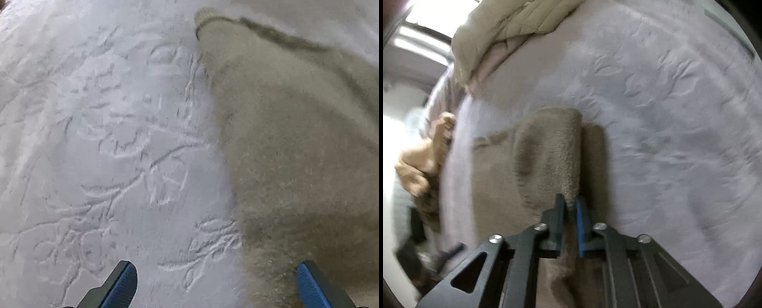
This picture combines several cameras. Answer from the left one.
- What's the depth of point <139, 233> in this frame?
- 14.7 cm
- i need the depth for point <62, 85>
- 20.1 cm
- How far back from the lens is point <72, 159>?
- 17.2 cm
